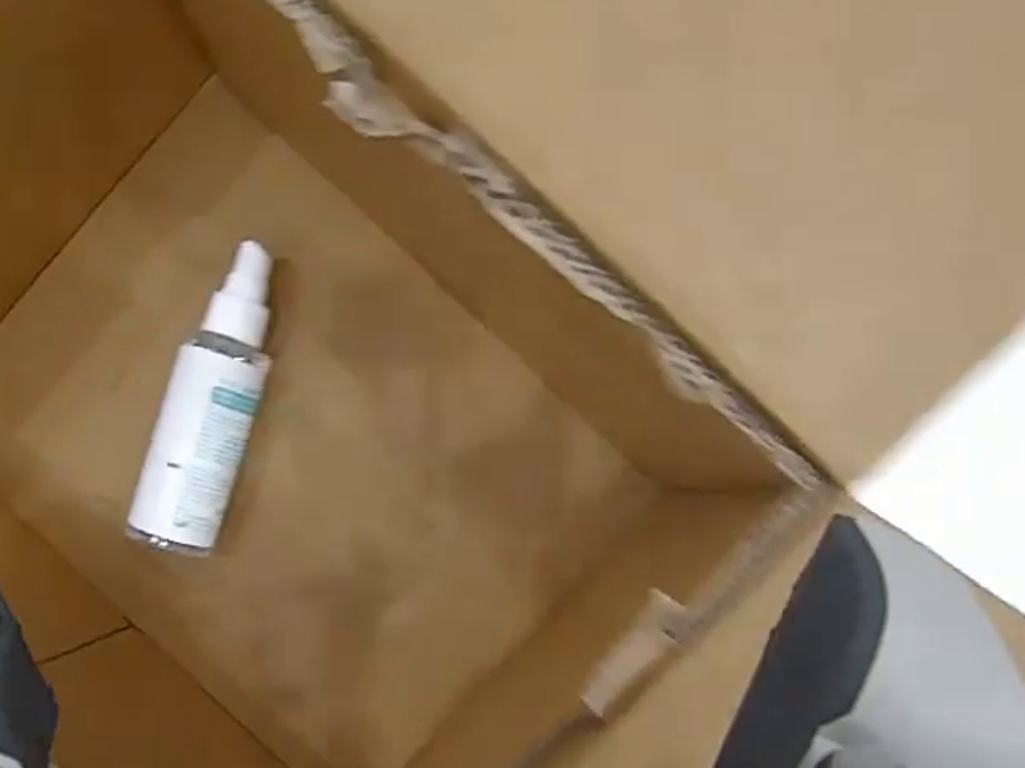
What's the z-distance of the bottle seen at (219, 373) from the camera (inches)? 14.0 inches.
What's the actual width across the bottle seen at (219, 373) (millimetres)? 39 millimetres.
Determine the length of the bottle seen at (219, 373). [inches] 5.6 inches.
